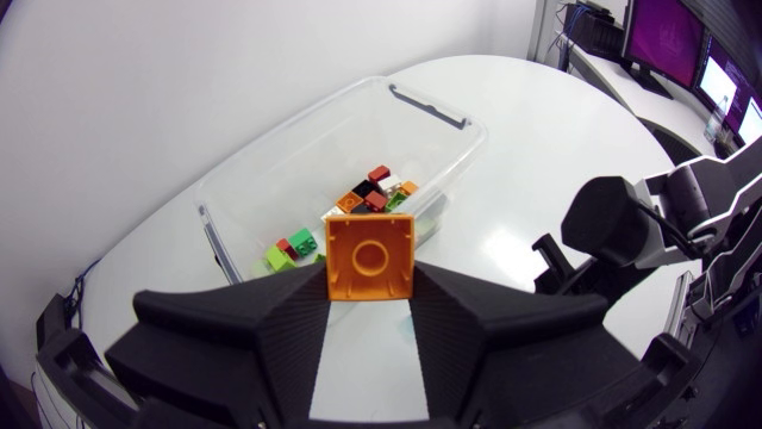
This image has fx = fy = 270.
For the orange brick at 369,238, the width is 3 centimeters.
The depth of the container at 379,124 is 39 centimeters.
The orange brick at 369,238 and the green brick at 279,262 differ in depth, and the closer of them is the orange brick.
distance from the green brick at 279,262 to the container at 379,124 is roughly 24 centimeters
